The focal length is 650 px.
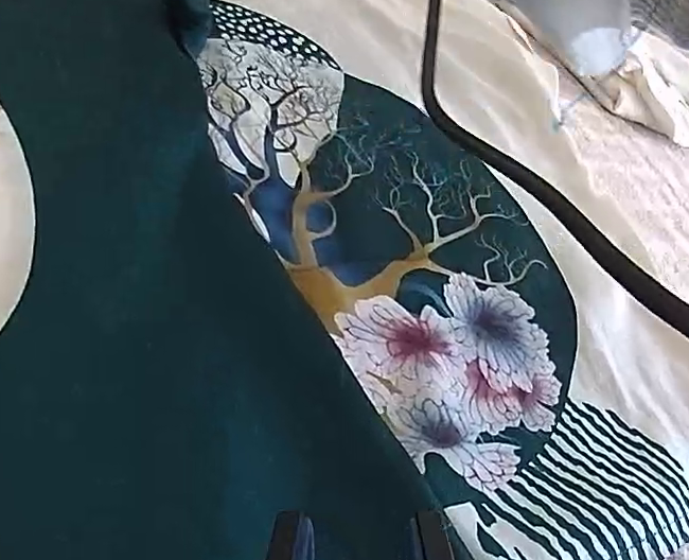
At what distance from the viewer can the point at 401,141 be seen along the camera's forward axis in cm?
33.2

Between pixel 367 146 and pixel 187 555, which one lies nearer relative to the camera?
pixel 187 555

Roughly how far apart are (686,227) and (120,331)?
0.41 m

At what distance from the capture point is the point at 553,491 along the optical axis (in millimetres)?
208

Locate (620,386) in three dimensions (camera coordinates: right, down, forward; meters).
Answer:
(0.123, 0.045, 0.269)

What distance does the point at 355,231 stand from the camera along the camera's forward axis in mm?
270

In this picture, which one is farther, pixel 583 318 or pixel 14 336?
pixel 583 318

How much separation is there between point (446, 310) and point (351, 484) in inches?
4.07

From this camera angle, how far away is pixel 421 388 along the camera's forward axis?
221mm

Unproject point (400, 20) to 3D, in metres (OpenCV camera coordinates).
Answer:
(0.039, -0.189, 0.445)

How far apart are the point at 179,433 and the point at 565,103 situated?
43.8cm

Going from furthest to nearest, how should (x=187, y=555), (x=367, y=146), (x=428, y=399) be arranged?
(x=367, y=146)
(x=428, y=399)
(x=187, y=555)

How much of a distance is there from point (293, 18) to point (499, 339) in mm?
254

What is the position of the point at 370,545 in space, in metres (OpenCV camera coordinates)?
(0.007, 0.070, 0.163)

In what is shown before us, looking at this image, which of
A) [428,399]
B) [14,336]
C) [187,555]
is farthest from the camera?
[428,399]

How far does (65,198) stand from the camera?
21.8 cm

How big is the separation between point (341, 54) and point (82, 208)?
217 millimetres

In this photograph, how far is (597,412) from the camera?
253 mm

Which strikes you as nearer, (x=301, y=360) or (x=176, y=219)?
(x=301, y=360)

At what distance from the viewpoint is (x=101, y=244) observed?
0.21 m

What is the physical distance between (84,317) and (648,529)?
20.6 cm

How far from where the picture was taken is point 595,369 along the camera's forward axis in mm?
270

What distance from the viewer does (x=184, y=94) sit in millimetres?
281
